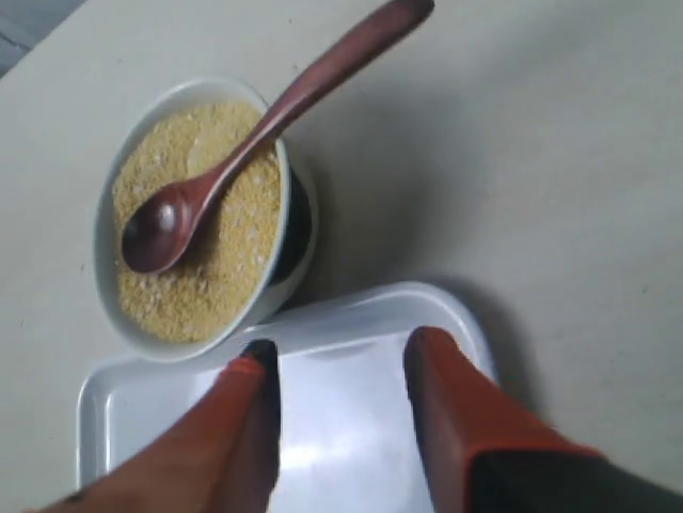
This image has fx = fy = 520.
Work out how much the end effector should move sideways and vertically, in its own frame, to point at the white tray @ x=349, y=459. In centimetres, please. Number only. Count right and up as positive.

0.3, -8.8

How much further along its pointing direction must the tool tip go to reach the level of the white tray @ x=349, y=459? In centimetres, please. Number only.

7.1

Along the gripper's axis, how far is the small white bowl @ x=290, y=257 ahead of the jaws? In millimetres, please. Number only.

88

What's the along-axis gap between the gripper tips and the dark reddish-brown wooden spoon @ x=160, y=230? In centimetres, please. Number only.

12.3

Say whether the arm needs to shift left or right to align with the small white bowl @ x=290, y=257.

left

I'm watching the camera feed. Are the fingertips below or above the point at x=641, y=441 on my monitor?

above

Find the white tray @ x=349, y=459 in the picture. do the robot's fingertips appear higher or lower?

higher

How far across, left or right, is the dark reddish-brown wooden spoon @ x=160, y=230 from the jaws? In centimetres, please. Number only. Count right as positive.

-8.1

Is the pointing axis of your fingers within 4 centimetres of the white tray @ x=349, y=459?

no

